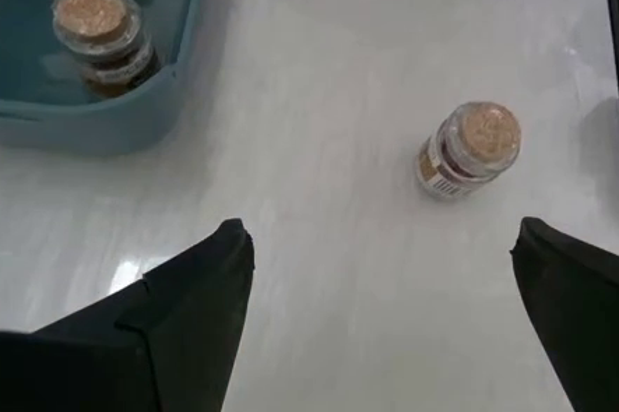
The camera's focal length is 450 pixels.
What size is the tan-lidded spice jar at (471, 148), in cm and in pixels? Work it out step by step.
Actual size ~ 6.2 cm
Edges: (428, 192), (509, 111)
Size in the image = sqrt((509 - 428)**2 + (192 - 111)**2) = 115 px
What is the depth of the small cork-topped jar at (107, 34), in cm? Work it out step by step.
Actual size ~ 3.4 cm
Edges: (74, 54), (140, 15)
Size in the image = sqrt((140 - 74)**2 + (54 - 15)**2) = 77 px
Distance = focal length * actual size / size in the image = 450 * 3.4 / 77 = 19.9 cm
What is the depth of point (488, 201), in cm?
26.2
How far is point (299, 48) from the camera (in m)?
0.27
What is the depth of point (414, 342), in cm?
22.6
